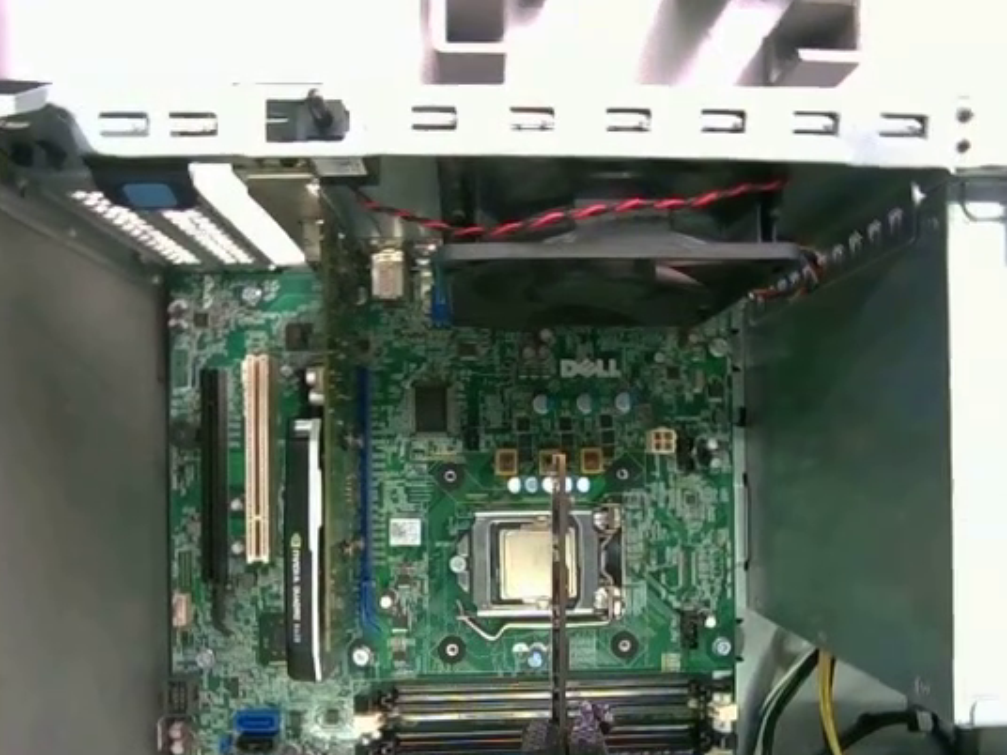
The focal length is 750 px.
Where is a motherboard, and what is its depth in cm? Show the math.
Pixel: (371, 447)
Opposite edges: (173, 540), (731, 540)
Size in pixels = 731 − 173 = 558 px
Real size ≈ 24.2 cm
Distance from the camera = focal length × real size / size in pixels = 750 × 24.2 / 558 = 32.5 cm
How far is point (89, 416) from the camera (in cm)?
25.9
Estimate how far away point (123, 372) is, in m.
0.285
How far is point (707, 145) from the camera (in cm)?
17.0
